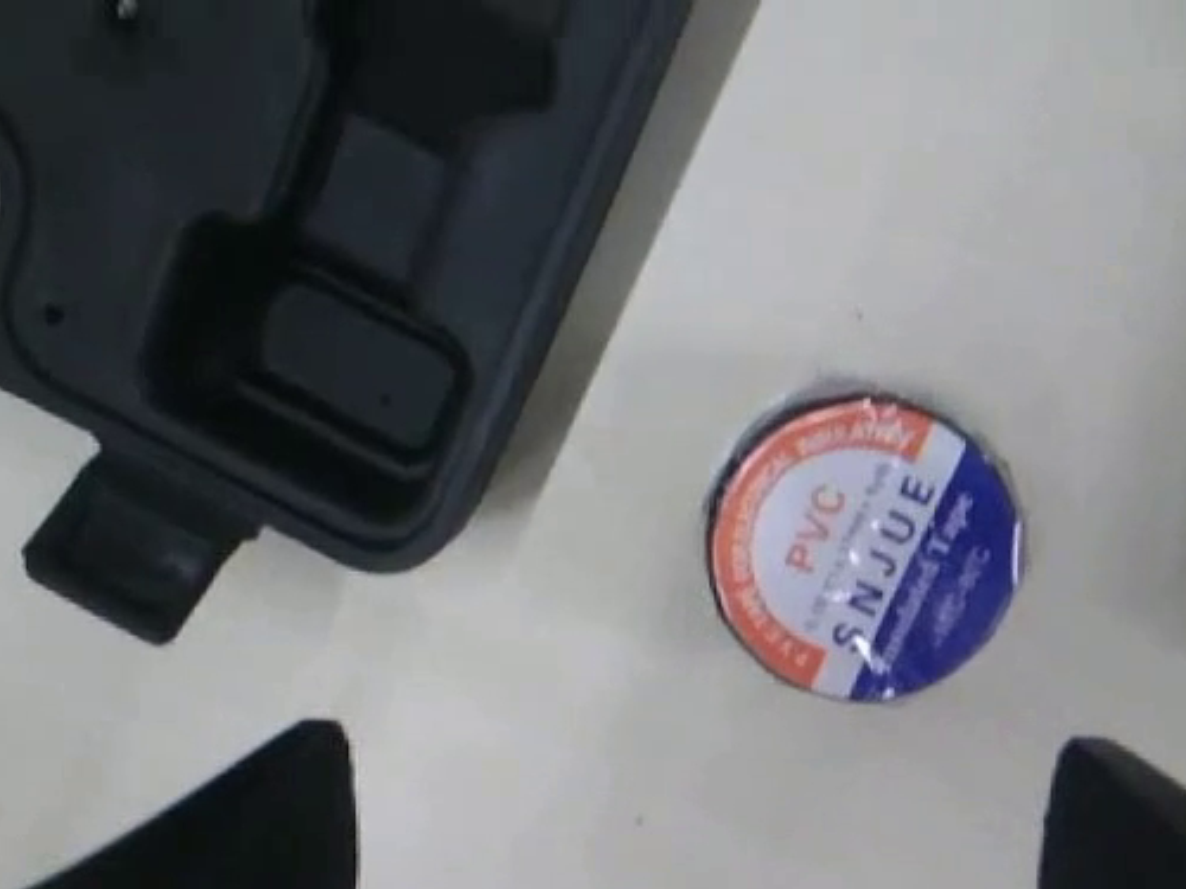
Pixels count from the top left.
Left or right: in which direction does the labelled tape roll @ (866,548) need to move to be horizontally centred, with the camera kept still?
Options: right | left
left
Is the labelled tape roll @ (866,548) narrow enough for the fingers, given they open to 9 centimeters?
Options: Yes | No
Yes
